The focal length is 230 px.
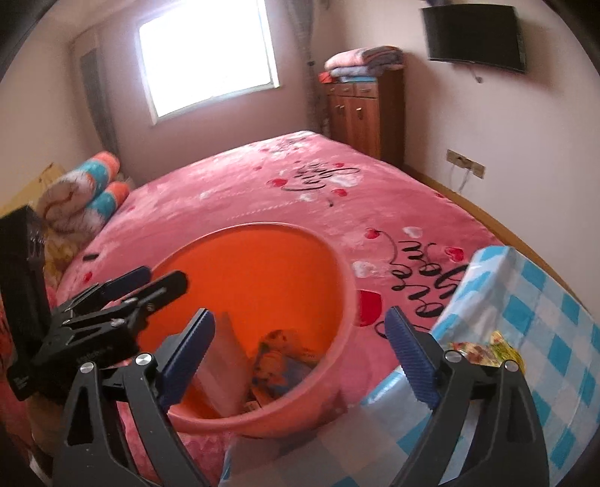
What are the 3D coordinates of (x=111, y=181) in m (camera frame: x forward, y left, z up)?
(1.179, 1.354, 0.473)

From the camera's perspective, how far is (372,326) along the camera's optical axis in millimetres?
385

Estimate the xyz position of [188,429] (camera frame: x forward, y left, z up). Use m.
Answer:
(0.093, 0.068, -0.108)

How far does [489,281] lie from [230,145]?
2.596m

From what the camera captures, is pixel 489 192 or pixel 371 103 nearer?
pixel 489 192

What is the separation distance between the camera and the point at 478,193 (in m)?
1.218

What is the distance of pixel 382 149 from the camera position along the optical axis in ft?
5.659

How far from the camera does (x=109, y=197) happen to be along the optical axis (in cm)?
105.6

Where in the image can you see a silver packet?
[225,367]

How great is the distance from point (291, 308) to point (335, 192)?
0.542m

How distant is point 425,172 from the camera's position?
5.463 feet

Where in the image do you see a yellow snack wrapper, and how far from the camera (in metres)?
(484, 352), 0.174 metres

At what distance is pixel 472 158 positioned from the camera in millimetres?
1155

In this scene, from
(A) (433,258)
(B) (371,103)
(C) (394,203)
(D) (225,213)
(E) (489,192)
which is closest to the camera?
(A) (433,258)

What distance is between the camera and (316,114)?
7.724 feet

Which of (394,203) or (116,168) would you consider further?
(116,168)

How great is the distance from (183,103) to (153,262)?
222.9 cm

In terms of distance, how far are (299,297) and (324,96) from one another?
2.535 meters

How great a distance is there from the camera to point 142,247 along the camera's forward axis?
0.700 meters
